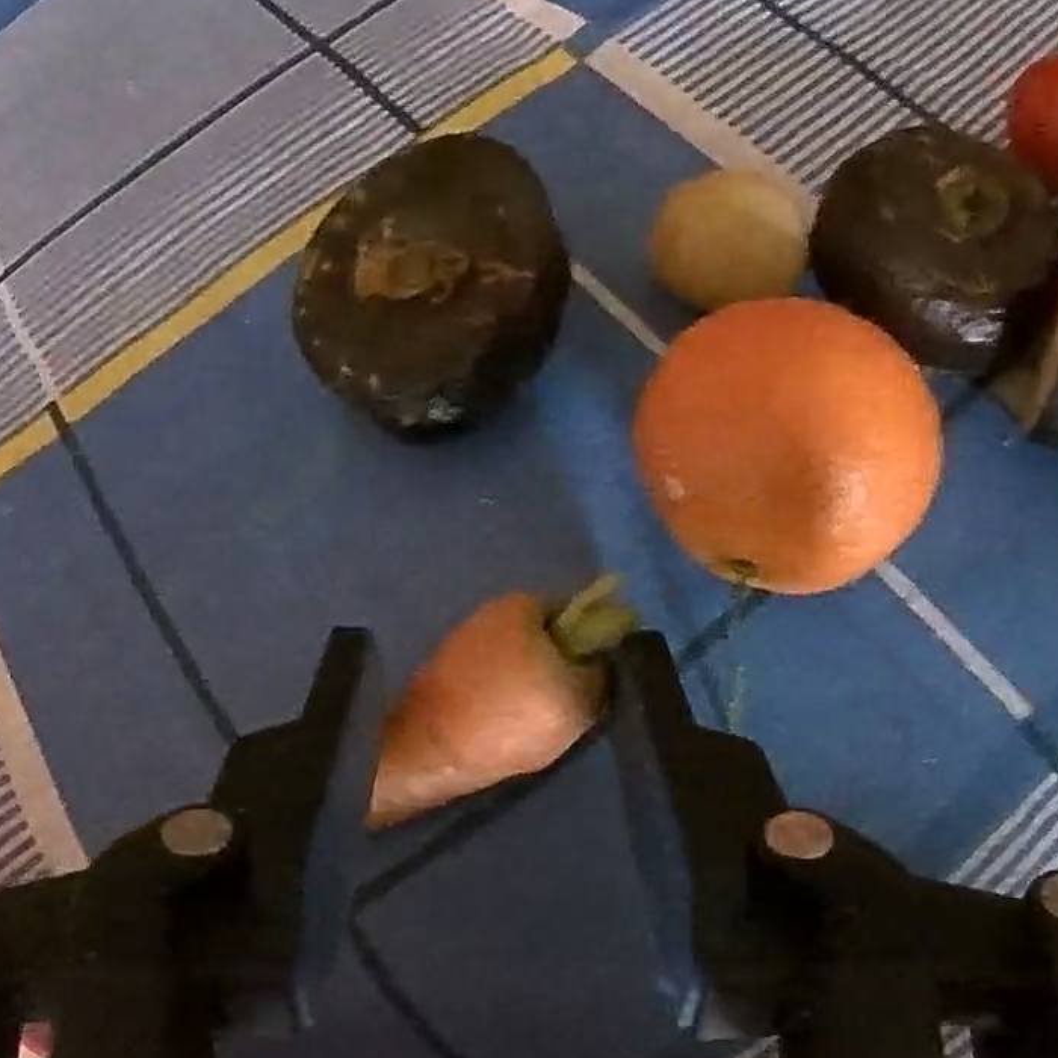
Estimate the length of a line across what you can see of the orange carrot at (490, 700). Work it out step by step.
Real size ≈ 2.2 cm
Edges: (436, 646), (551, 761)
Apparent size = √((551 - 436)² + (761 - 646)²) = 163 px
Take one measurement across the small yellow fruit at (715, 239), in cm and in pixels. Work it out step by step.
Real size ≈ 2.6 cm
Edges: (647, 253), (812, 220)
Apparent size = √((812 - 647)² + (253 - 220)²) = 168 px
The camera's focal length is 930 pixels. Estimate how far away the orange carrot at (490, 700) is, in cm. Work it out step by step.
Distance from the camera = focal length · real size / apparent size = 930 · 2.2 / 163 = 12.6 cm
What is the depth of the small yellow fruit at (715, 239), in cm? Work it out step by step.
Distance from the camera = focal length · real size / apparent size = 930 · 2.6 / 168 = 14.4 cm
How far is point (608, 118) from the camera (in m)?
0.176
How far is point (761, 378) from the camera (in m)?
0.108
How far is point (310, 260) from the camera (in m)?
0.149
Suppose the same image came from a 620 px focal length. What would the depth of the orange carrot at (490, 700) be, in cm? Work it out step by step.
Distance from the camera = focal length · real size / apparent size = 620 · 2.2 / 163 = 8.4 cm
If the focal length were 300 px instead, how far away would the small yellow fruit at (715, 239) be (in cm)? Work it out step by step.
Distance from the camera = focal length · real size / apparent size = 300 · 2.6 / 168 = 4.6 cm
